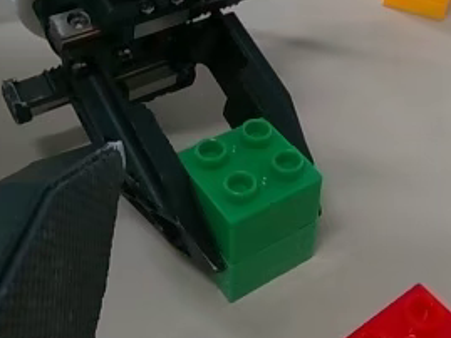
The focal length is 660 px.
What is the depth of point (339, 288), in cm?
19.5
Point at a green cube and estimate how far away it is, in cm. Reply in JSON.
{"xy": [252, 201], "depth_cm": 17.6}
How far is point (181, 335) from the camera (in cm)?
18.1
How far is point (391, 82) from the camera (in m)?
0.268
